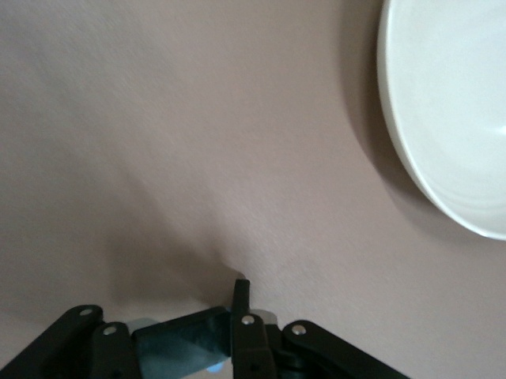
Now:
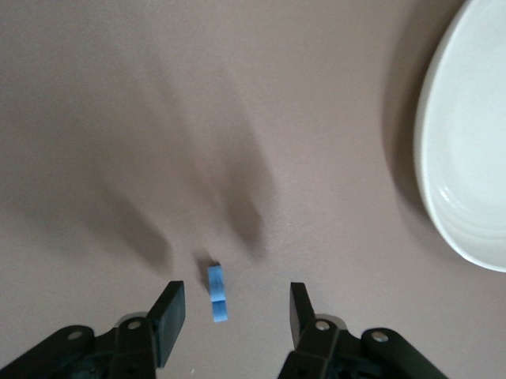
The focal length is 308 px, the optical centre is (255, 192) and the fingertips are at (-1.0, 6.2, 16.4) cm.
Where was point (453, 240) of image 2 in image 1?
[460, 217]
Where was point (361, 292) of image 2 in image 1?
[378, 301]
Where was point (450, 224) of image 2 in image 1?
[451, 202]
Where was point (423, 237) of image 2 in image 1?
[427, 224]
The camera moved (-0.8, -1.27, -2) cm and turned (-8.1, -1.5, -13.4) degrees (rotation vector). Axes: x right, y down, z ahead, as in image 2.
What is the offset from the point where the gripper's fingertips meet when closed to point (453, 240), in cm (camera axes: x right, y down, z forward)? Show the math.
Match in image 1: (460, 217)
Lens distortion: small
With the camera's turn undone = (460, 217) rotated by (8.1, 1.5, 13.4) degrees = (463, 222)
Shift in y = 222 - 240 = -18 px
Pixels from centre = 222 - 192 = 30 px
Depth = (focal length × move down - pixels from centre × move ahead) / shift = (308 × (-1.27) - 30 × (-2)) / (-18) = (-391.16 - (-60)) / (-18) = -331.16 / (-18) = 18.4 cm
Right of the camera ≈ 12.0 cm
Down from the camera ≈ 2.9 cm
Offset = (right, down, depth) - fingertips = (12.0, 2.9, 18.4) - (-1.0, 6.2, 16.4) = (13.0, -3.3, 2.0) cm
Would closing now pinch that exact spot? no
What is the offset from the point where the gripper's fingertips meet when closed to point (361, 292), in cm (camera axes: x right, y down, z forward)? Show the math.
Match in image 1: (378, 301)
Lens distortion: small, but there's too little parallax to triangulate reliably
Depth by eye ≈ 21.1 cm
Right of the camera = (x - centre x) × depth / focal length = (361 - 255) × 21.1 / 308 = 7.3 cm
Down from the camera = (y - centre y) × depth / focal length = (292 - 192) × 21.1 / 308 = 6.9 cm
Offset = (right, down, depth) - fingertips = (7.3, 6.9, 21.1) - (-1.0, 6.2, 16.4) = (8.3, 0.7, 4.7) cm
Would closing now pinch that exact spot? no
